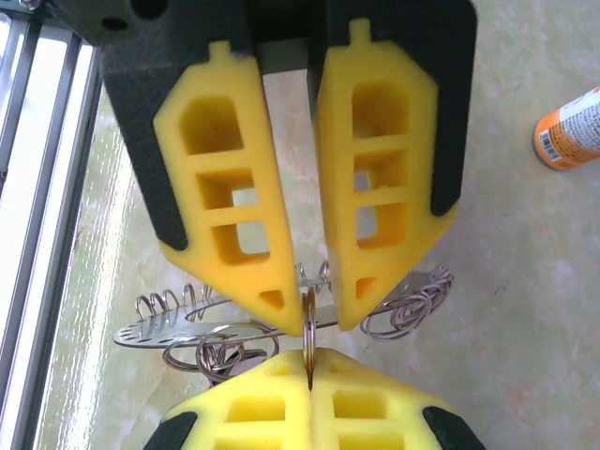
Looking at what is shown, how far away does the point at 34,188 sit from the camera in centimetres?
25.8

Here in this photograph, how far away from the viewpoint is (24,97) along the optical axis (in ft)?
0.873

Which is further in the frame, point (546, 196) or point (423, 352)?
point (546, 196)

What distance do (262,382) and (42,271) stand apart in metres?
0.247

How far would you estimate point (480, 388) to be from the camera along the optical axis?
0.287m

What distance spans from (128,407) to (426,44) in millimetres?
275

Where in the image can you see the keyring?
(159, 329)

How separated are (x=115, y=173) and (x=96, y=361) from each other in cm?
13.2

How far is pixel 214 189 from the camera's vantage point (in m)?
0.074

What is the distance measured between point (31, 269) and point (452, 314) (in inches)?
12.36

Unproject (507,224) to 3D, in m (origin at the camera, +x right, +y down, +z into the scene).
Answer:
(0.178, -0.001, 0.315)

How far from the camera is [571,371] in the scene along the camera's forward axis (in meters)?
0.302

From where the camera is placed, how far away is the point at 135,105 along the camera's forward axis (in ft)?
0.204

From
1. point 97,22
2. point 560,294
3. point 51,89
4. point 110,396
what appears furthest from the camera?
point 560,294

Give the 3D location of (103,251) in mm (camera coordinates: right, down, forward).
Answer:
(-141, 18, 257)

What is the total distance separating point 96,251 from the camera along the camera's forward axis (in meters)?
0.256

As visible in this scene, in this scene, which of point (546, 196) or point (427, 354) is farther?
point (546, 196)

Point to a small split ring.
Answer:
[307, 329]

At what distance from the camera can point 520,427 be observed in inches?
11.29
